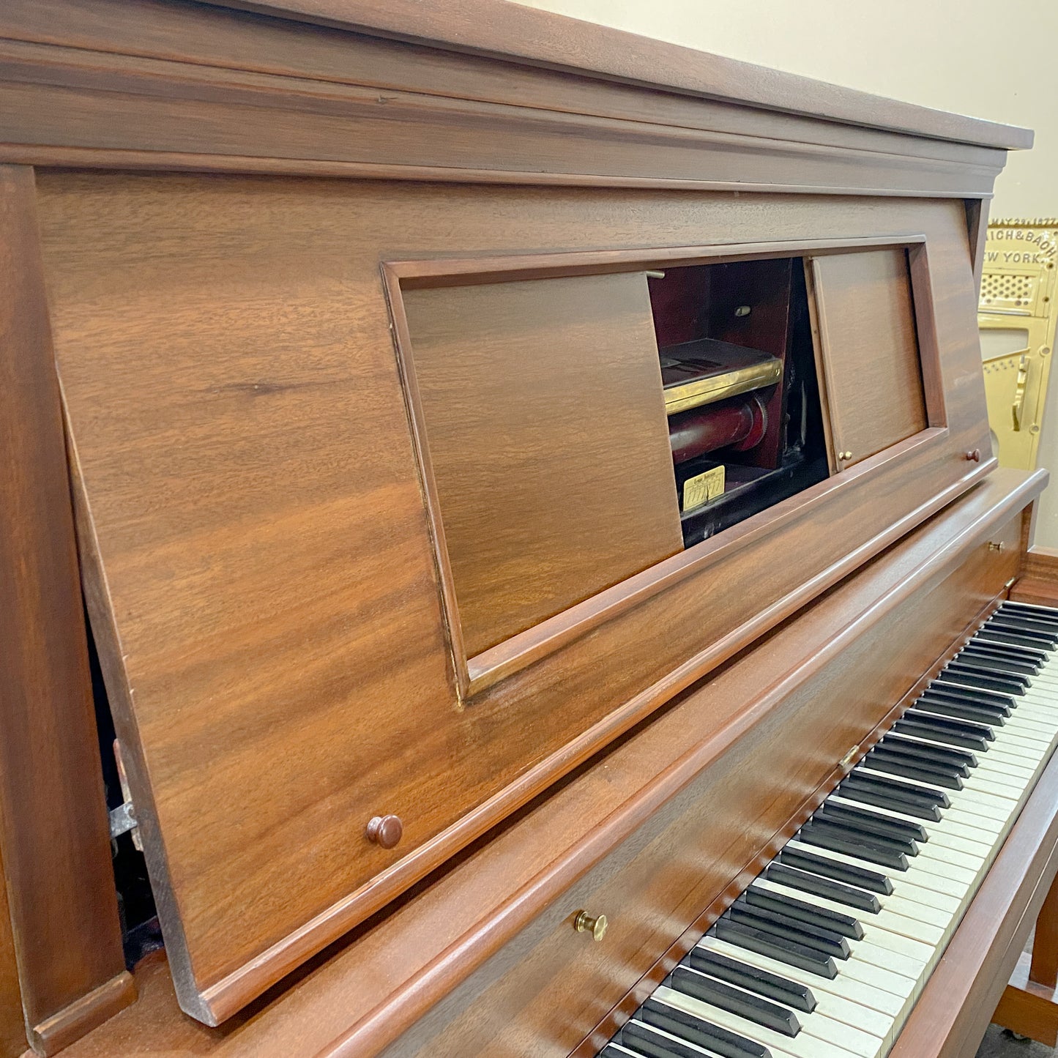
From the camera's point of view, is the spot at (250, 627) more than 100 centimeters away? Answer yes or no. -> no
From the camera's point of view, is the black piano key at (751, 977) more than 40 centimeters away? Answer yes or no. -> yes
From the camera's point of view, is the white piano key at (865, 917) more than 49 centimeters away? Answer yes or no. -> yes
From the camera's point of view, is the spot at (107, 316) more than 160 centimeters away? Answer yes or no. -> no
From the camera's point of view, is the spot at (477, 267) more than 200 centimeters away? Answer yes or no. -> no
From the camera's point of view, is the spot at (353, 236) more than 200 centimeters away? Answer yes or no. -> no
